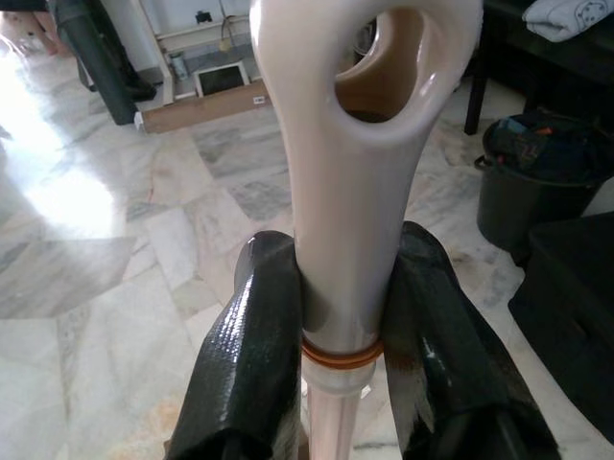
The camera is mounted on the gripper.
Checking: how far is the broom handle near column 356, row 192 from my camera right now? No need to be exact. 6 cm
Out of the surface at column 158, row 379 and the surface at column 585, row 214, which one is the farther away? the surface at column 585, row 214
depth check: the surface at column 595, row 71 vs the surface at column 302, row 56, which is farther the surface at column 595, row 71
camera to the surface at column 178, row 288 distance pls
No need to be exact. 109 cm
